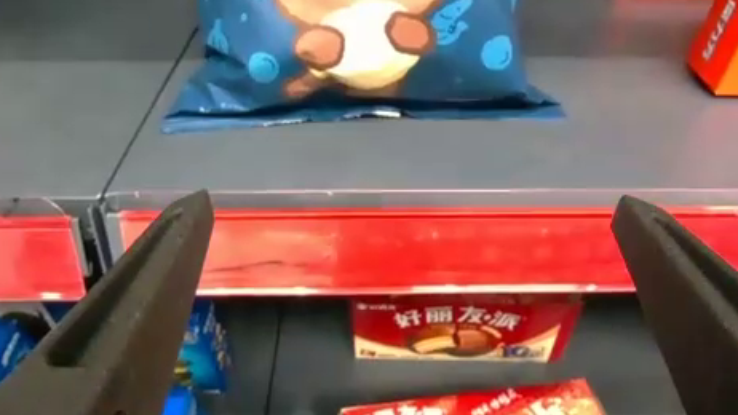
distance from the red price rail seen at x=510, y=246 to the bear-printed chip bag seen at x=357, y=19?
A) 218 millimeters
B) 129 millimeters
C) 76 millimeters
B
Please give distance of pixel x=325, y=219 from pixel x=606, y=72.
A) 115 millimeters
B) 216 millimeters
C) 61 millimeters
B
Who's closer to the camera, the red price rail seen at x=510, y=246 or pixel x=352, y=355?
A) pixel x=352, y=355
B) the red price rail seen at x=510, y=246
B
Report the depth value at the bear-printed chip bag seen at x=357, y=19.
A) 491 millimeters
B) 249 millimeters
B
